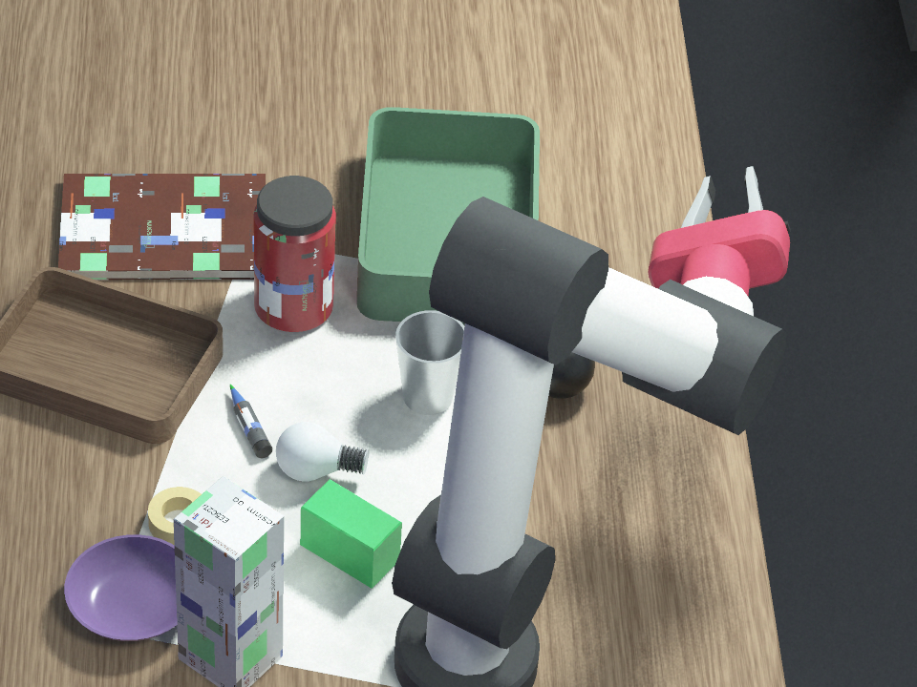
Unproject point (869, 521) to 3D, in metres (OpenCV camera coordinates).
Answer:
(0.578, 0.251, 3.861)

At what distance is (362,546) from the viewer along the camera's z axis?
2502 mm

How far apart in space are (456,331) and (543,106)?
1.429ft

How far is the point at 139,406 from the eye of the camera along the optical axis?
2672 millimetres

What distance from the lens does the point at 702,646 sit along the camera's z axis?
8.241ft

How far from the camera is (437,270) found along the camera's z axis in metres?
2.138

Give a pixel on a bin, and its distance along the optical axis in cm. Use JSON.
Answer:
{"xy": [431, 193], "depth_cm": 290.1}

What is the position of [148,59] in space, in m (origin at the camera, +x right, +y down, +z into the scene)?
(-0.342, -0.314, 3.029)

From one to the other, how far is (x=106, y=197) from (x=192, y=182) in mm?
91

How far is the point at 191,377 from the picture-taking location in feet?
8.731

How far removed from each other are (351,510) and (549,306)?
48.8 centimetres

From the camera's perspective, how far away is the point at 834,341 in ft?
13.451

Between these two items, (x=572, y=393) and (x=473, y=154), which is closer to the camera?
(x=572, y=393)

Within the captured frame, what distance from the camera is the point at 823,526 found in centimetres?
385.1

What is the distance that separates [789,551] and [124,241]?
134.4 cm

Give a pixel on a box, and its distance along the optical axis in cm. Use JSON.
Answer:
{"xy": [229, 585], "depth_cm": 233.0}

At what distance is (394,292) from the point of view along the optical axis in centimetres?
274.3

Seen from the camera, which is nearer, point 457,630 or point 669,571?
point 457,630
